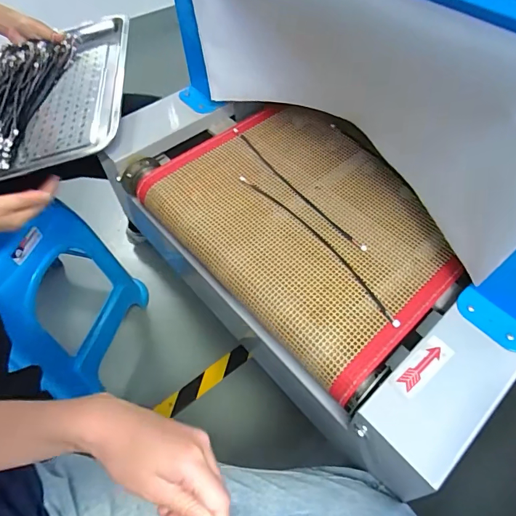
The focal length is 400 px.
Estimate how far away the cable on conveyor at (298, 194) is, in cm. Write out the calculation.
Edges: (240, 137), (365, 251)
Real size ≈ 23.1 cm
Size in the image = √((365 − 240)² + (251 − 137)²) = 169 px
Distance = focal length × real size / size in the image = 400 × 23.1 / 169 = 54.7 cm
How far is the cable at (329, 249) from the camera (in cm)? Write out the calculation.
Edges: (242, 175), (400, 324)
Real size ≈ 26.8 cm
Size in the image = √((400 − 242)² + (324 − 175)²) = 217 px
Distance = focal length × real size / size in the image = 400 × 26.8 / 217 = 49.4 cm
